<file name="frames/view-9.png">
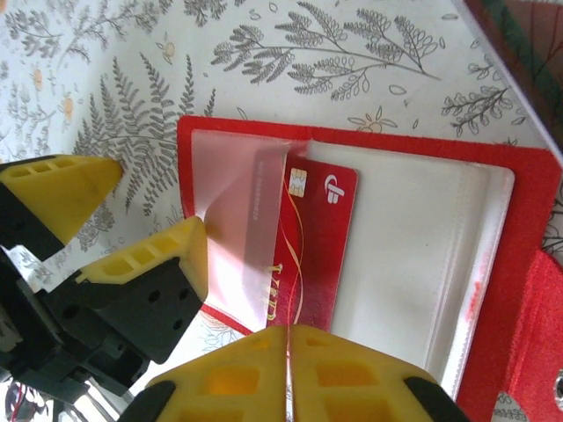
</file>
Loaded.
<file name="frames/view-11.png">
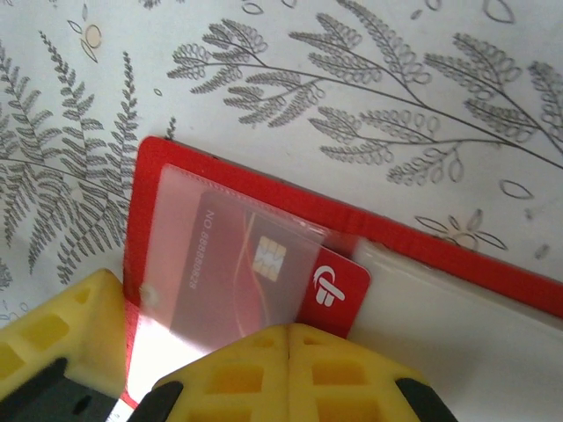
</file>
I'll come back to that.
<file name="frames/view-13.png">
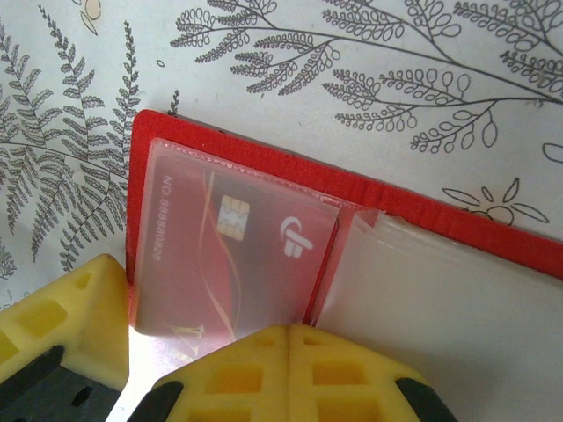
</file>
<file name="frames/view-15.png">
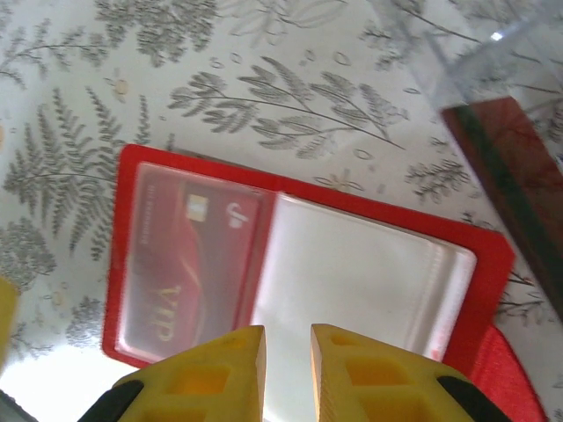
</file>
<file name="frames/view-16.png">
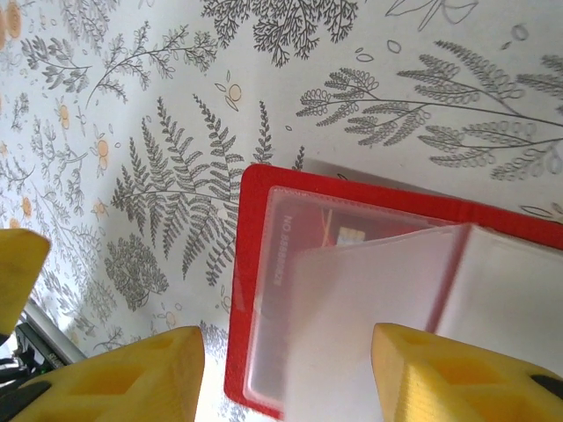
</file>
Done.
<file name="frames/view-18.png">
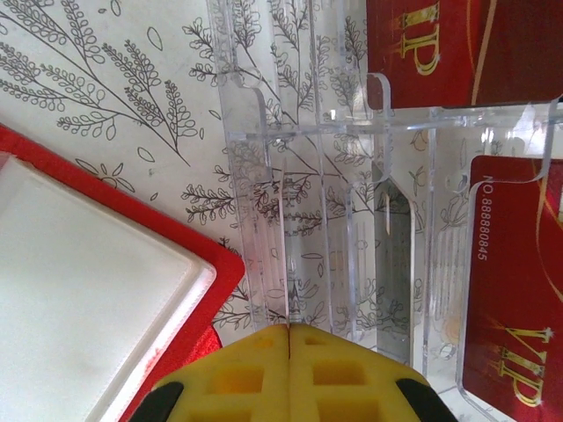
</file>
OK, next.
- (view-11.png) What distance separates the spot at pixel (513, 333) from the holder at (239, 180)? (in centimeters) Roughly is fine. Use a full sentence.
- The segment joining the spot at pixel (513, 333) and the holder at (239, 180) has a length of 8 centimeters.
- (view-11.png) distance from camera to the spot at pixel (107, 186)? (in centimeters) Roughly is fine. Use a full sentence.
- The camera is separated from the spot at pixel (107, 186) by 12 centimeters.
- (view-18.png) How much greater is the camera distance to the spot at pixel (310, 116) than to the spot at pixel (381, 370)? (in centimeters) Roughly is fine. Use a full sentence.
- Seen from the camera, the spot at pixel (310, 116) lies further off than the spot at pixel (381, 370) by about 6 centimeters.
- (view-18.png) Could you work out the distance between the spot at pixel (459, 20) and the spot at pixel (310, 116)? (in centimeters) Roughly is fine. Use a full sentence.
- The 3D distance between the spot at pixel (459, 20) and the spot at pixel (310, 116) comes to 6 centimeters.
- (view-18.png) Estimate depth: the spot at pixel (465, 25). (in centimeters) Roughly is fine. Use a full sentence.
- The camera is separated from the spot at pixel (465, 25) by 8 centimeters.
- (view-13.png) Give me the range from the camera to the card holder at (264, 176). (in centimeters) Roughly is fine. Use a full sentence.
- Seen from the camera, the card holder at (264, 176) lies at a depth of 9 centimeters.
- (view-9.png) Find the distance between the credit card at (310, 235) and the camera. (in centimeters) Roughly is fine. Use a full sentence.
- The distance from the camera to the credit card at (310, 235) is 15 centimeters.
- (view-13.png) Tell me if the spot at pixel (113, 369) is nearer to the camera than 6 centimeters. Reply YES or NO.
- NO
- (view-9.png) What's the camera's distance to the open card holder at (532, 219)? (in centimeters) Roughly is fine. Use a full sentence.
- The estimated depth of the open card holder at (532, 219) from the camera is 10 centimeters.
